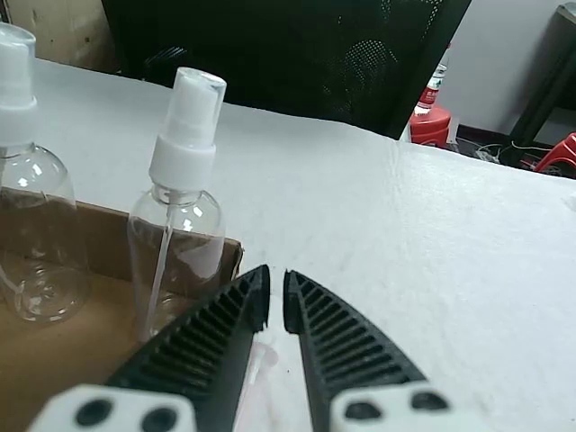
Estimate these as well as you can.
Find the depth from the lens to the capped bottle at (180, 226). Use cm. 15.8
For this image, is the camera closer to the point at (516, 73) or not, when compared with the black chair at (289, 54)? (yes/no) no
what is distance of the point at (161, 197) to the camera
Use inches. 6.2
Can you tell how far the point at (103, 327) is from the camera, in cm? 22.3
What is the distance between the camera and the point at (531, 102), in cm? 182.9
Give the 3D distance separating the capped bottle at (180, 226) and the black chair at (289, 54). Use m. 0.418
